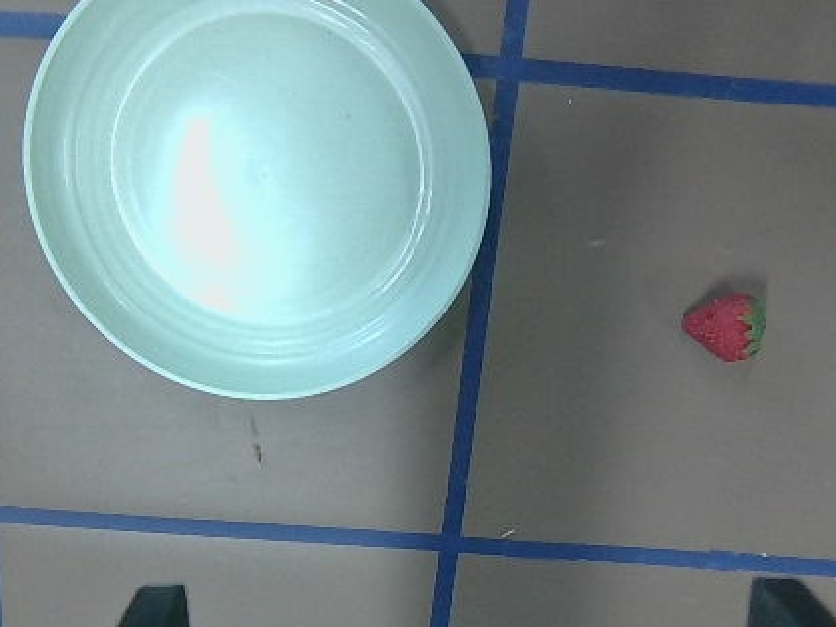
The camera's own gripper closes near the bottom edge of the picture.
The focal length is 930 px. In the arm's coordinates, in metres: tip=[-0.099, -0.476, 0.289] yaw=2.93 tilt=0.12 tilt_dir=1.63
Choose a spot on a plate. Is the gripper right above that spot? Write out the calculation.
Plate: at (257, 150)
Spot straight below the gripper: (418, 266)
Offset right in the picture: about -0.071 m
Offset up in the picture: about 0.052 m
Picture right, in the arm's axes = (cos(yaw), sin(yaw)) = (cos(2.93), sin(2.93)) = (-0.978, 0.210)
Picture up, in the arm's axes = (-sin(yaw), cos(yaw)) = (-0.210, -0.978)
Move = offset right * picture right + offset up * picture up = -0.071 * (-0.978, 0.210) + 0.052 * (-0.210, -0.978) = (0.059, -0.066) m
Target = tip + move = (-0.099, -0.476) + (0.059, -0.066) = (-0.040, -0.542) m
Distance to move = sqrt(0.059^2 + (-0.066)^2) = 0.089 m
Lined up (within 0.02 m)? 0.089 >= 0.02, so no
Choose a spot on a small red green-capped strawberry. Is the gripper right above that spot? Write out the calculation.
Small red green-capped strawberry: at (727, 323)
Spot straight below the gripper: (418, 266)
Offset right in the picture: about 0.140 m
Offset up in the picture: about -0.027 m
Picture right, in the arm's axes = (cos(yaw), sin(yaw)) = (cos(2.93), sin(2.93)) = (-0.978, 0.210)
Picture up, in the arm's axes = (-sin(yaw), cos(yaw)) = (-0.210, -0.978)
Move = offset right * picture right + offset up * picture up = 0.140 * (-0.978, 0.210) + (-0.027) * (-0.210, -0.978) = (-0.131, 0.056) m
Target = tip + move = (-0.099, -0.476) + (-0.131, 0.056) = (-0.230, -0.420) m
Distance to move = sqrt((-0.131)^2 + 0.056^2) = 0.142 m
Lined up (within 0.02 m)? 0.142 >= 0.02, so no
